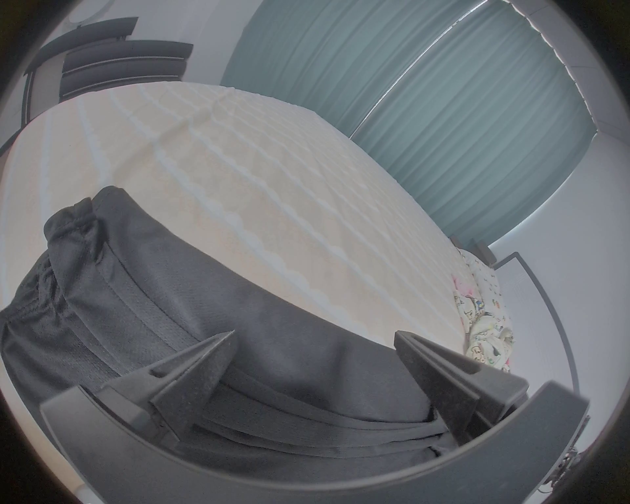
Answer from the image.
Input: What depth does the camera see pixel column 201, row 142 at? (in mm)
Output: Roughly 196 millimeters from the viewpoint.
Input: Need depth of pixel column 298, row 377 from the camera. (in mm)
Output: I'd say 104 millimeters.
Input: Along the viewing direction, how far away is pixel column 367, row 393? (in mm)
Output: 120 millimeters from the camera.
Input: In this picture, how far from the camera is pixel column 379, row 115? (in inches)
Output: Somewhere near 42.9 inches.
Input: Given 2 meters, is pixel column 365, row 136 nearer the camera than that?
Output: yes
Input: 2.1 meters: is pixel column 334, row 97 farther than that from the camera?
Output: no
